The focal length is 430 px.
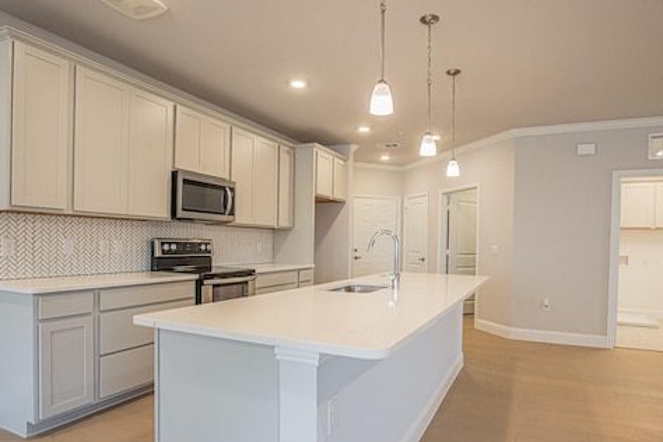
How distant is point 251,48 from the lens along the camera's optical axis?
10.4ft

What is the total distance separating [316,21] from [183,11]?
2.64ft

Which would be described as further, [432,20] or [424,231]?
[424,231]

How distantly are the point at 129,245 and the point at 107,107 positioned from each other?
1115 mm

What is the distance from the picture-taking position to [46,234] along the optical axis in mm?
2960

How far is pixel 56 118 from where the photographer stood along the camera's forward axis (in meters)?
2.76

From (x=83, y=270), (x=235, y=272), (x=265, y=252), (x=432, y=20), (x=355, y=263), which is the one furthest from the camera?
(x=355, y=263)

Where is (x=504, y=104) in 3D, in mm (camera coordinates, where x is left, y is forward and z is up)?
(-1701, 4259, 1138)

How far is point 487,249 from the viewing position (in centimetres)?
567

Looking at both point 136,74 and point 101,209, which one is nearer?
point 101,209

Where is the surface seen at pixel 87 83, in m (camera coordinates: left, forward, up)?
(1.62, 2.93, 0.91)

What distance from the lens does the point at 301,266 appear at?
16.1ft

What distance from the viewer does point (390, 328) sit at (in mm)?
1412

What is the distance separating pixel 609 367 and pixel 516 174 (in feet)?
7.67

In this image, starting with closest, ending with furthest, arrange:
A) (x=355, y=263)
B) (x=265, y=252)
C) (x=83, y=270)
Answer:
(x=83, y=270) < (x=265, y=252) < (x=355, y=263)

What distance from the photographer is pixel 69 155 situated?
9.27 feet

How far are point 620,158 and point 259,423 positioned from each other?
5015 millimetres

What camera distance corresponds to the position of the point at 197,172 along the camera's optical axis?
3.85 meters

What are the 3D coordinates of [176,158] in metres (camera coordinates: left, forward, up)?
(1.29, 3.65, 0.51)

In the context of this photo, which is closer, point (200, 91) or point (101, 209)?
point (101, 209)

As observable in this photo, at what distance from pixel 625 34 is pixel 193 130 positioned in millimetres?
3297

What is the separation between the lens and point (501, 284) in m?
5.36

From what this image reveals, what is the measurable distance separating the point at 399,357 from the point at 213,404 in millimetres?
1050
